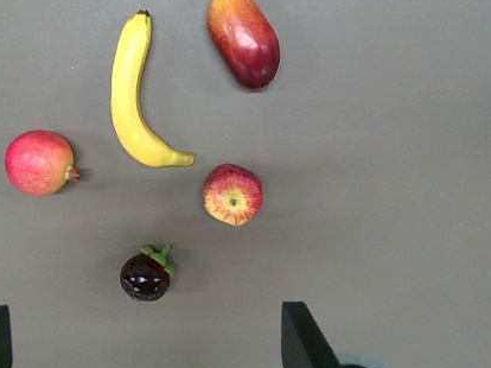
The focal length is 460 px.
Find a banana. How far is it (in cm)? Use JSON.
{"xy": [139, 140], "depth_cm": 53.7}
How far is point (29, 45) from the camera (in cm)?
55.7
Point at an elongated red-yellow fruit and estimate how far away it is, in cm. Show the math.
Pixel: (243, 37)
Edge pixels: (219, 50), (267, 21)
Size in pixels = √((267 - 219)² + (50 - 21)²) = 56 px
Actual size ≈ 6.0 cm
Distance from the camera = focal length × actual size / size in pixels = 460 × 6.0 / 56 = 49.3 cm
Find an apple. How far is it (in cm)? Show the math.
Pixel: (234, 194)
Edge pixels: (205, 181), (258, 207)
Size in pixels = √((258 - 205)² + (207 - 181)²) = 59 px
Actual size ≈ 6.7 cm
Distance from the camera = focal length × actual size / size in pixels = 460 × 6.7 / 59 = 52.2 cm
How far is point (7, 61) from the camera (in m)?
0.561
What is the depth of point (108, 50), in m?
0.554
